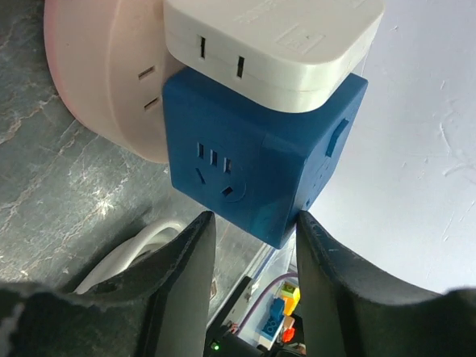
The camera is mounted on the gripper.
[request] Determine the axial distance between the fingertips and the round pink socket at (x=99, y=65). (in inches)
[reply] ~0.3 in
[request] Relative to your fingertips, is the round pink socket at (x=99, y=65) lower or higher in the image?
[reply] higher
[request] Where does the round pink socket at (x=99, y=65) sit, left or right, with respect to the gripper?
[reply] left
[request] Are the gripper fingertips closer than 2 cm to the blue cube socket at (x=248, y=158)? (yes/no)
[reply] no
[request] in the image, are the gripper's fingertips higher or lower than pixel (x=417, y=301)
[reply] higher
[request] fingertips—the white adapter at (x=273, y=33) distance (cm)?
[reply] ~8.0 cm
